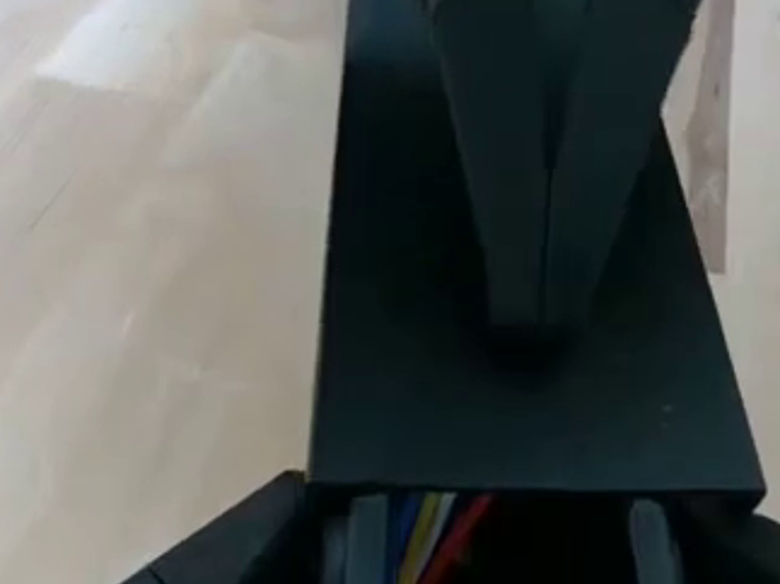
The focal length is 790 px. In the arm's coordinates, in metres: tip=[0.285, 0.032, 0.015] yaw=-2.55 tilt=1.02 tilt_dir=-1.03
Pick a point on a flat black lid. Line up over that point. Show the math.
Flat black lid: pixel (525, 396)
Going straight down, the gripper lands at: (494, 515)
Offset right in the image: about 0.001 m
Offset up in the image: about 0.004 m
Image right, in the arm's axes = (cos(yaw), sin(yaw)) = (cos(-2.55), sin(-2.55)) = (-0.830, -0.558)
Image up, in the arm's axes = (-sin(yaw), cos(yaw)) = (0.558, -0.830)
Move = offset right * image right + offset up * image up = 0.001 * (-0.830, -0.558) + 0.004 * (0.558, -0.830) = (0.001, -0.004) m
Goal = tip + move = (0.285, 0.032) + (0.001, -0.004) = (0.286, 0.028) m
Length of the move = sqrt(0.001^2 + (-0.004)^2) = 0.004 m
Lined up before the move (within 0.02 m)? 0.004 < 0.02, so yes
